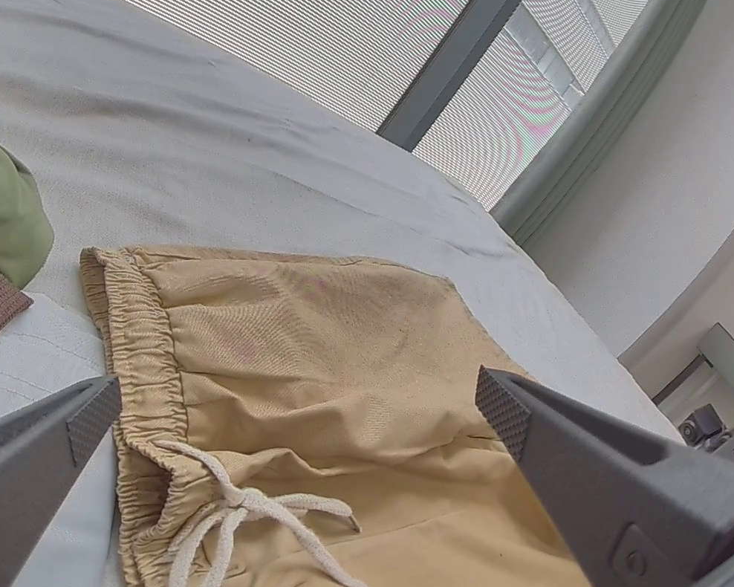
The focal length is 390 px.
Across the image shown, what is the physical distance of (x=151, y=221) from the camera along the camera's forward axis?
0.857ft

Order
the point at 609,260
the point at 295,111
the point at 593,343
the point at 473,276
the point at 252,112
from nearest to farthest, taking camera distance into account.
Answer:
the point at 252,112
the point at 473,276
the point at 295,111
the point at 593,343
the point at 609,260

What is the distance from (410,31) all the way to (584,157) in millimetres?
1149

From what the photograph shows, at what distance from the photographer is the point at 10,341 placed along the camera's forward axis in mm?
121

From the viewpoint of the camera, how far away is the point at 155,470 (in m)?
0.147

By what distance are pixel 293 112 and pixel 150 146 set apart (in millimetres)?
524

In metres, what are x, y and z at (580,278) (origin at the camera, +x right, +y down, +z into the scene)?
(1.104, -0.033, 1.940)

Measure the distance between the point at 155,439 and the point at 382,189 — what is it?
66.8 cm

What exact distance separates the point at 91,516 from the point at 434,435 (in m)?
0.200

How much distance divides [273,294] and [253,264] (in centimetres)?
3.2

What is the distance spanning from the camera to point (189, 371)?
17.0 cm

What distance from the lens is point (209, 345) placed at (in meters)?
0.178

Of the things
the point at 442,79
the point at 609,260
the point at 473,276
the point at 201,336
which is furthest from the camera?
the point at 609,260

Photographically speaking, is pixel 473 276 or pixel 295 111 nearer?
pixel 473 276

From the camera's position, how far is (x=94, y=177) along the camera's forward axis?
0.788 ft

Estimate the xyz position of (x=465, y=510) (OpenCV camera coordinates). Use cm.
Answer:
(7.5, 16.1, 27.9)

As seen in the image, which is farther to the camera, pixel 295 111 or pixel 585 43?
pixel 585 43

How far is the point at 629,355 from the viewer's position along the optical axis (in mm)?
1826

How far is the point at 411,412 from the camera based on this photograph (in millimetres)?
249

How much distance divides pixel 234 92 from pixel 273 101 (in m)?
0.147

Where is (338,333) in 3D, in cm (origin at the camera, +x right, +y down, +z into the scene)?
(-1.9, 2.8, 27.5)

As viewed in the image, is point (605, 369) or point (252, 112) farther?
point (605, 369)

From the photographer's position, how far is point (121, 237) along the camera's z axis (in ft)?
0.760
